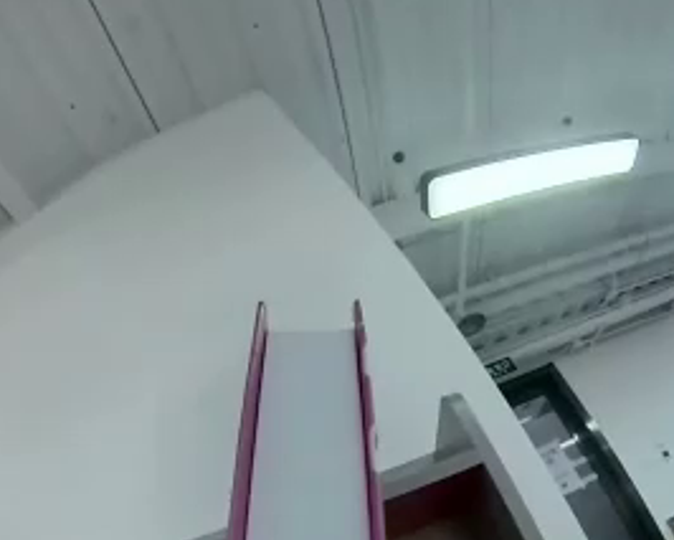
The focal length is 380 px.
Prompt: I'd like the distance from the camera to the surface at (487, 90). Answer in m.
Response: 1.898 metres.

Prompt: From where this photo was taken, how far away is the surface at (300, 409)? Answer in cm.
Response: 9.8 centimetres.

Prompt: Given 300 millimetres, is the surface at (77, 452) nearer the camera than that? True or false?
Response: False.

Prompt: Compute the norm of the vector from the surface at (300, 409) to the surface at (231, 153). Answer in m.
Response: 1.082 metres.

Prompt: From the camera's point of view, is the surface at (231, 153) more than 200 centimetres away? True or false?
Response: False.

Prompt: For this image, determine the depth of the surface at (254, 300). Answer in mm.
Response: 587 millimetres.

